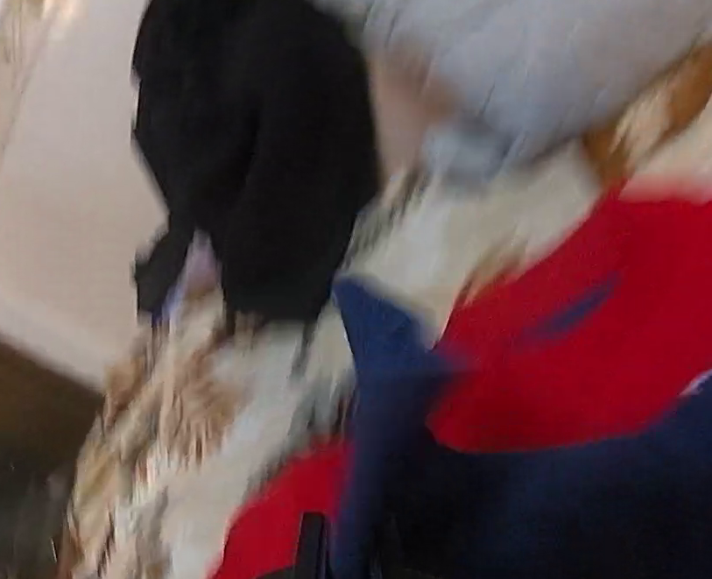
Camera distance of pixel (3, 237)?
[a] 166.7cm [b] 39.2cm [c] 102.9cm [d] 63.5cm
c
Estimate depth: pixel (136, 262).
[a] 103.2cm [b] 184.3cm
a
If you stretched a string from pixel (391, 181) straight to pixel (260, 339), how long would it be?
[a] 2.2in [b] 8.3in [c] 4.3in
b
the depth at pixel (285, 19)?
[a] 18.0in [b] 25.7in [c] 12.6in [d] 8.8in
a
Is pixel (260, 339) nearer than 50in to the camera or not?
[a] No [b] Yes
b
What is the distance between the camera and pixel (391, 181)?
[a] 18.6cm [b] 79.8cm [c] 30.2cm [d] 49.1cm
d
